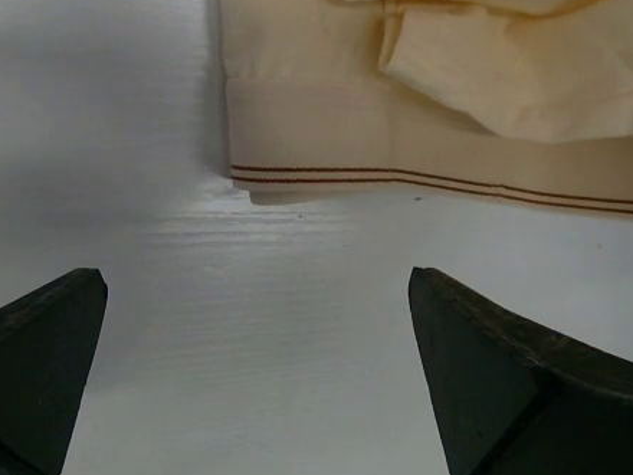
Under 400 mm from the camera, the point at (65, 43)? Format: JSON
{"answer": true}

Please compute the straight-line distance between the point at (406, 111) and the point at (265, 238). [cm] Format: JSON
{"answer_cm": 7.4}

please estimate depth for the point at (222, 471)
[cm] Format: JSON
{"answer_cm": 24.1}

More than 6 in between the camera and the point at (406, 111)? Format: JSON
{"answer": true}

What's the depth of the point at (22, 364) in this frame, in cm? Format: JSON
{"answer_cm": 10.2}

